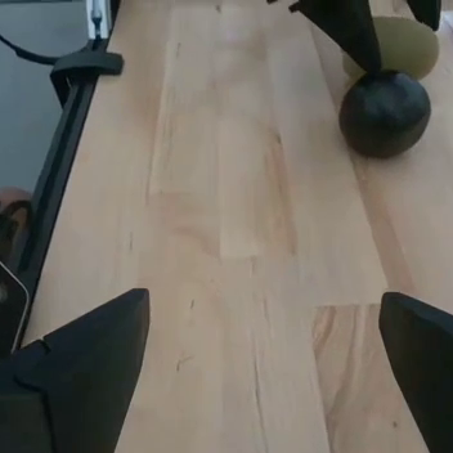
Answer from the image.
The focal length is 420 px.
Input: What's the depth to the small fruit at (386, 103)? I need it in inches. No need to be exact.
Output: The depth is 10 inches.
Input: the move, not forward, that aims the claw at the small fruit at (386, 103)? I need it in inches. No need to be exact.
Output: 3 inches to the right and 2 inches up, roughly.
